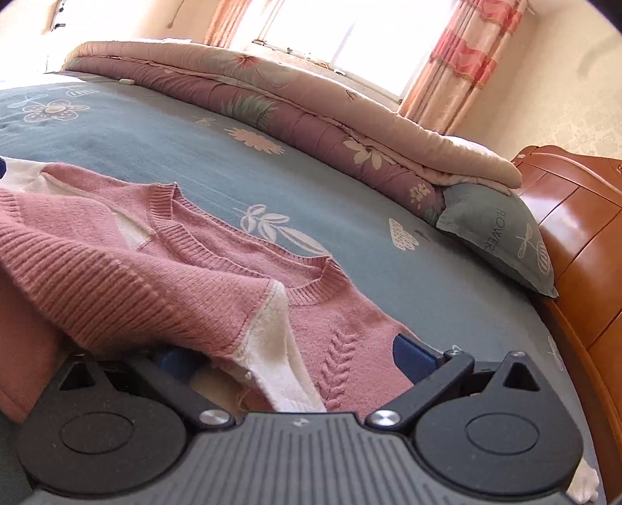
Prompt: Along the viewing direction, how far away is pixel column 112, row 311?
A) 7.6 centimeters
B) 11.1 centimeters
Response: A

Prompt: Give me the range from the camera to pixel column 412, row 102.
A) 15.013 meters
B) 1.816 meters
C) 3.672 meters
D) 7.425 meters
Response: B

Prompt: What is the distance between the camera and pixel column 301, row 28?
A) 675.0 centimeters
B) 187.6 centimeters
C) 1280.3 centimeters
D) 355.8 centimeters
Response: B

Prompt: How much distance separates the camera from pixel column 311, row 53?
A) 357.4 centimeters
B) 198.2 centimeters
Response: B

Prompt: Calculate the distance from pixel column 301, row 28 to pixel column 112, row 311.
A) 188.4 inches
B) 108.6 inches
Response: B

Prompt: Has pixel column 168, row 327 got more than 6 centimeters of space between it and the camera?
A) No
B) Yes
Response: B

